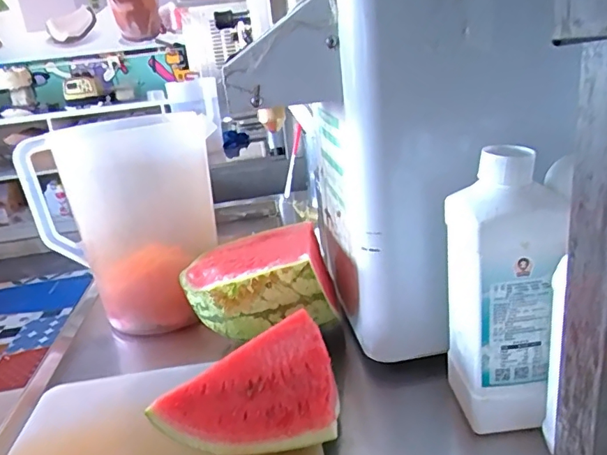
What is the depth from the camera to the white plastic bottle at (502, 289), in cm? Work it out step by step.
Opposite edges: (511, 144), (489, 434)
Actual size parallel to the image plane ≈ 24.0 cm
Size in the image = √((511 − 489)² + (434 − 144)²) = 291 px
Focal length ≈ 500 px
Depth = focal length × actual size ÷ size in the image = 500 × 24.0 ÷ 291 = 41.2 cm
